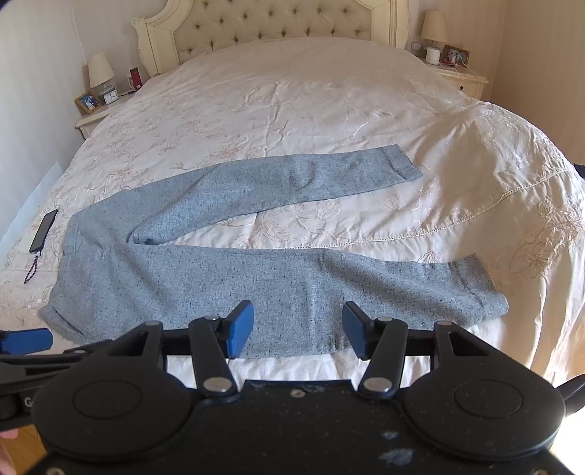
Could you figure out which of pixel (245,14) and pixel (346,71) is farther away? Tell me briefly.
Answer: Pixel (245,14), by depth.
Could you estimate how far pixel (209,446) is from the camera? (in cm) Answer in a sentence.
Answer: The camera is 3.8 centimetres from pixel (209,446).
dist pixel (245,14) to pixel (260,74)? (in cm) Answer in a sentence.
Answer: They're about 73.8 centimetres apart.
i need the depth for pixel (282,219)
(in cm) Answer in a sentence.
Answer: It's roughly 50.8 centimetres from the lens.
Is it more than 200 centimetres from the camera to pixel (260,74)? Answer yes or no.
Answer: No.
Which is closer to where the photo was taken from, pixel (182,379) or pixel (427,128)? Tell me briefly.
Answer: Pixel (182,379), by the look of it.
